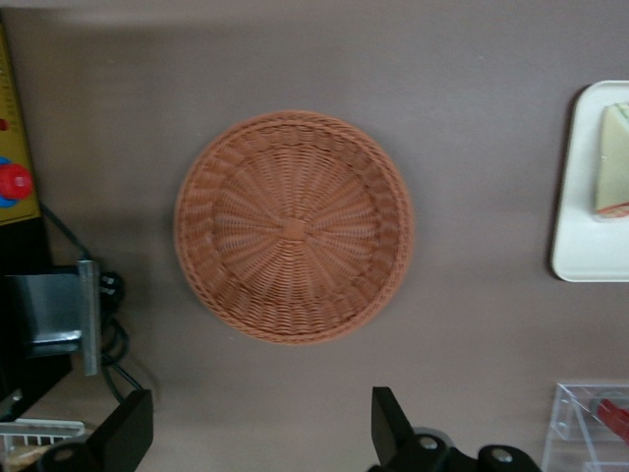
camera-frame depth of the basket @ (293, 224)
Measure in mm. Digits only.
507

